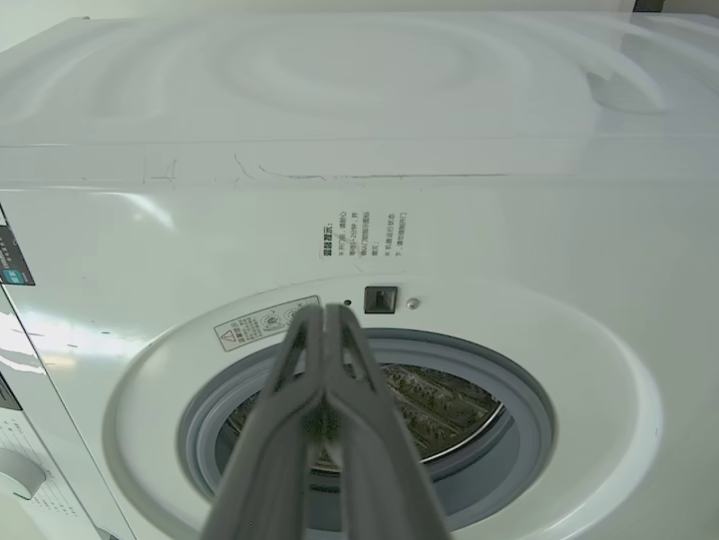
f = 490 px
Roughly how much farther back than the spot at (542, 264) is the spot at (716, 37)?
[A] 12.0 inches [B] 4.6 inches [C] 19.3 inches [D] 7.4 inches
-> A
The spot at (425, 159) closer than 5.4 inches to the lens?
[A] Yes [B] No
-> B
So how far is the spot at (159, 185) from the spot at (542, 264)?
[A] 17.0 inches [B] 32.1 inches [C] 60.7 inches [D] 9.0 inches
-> D
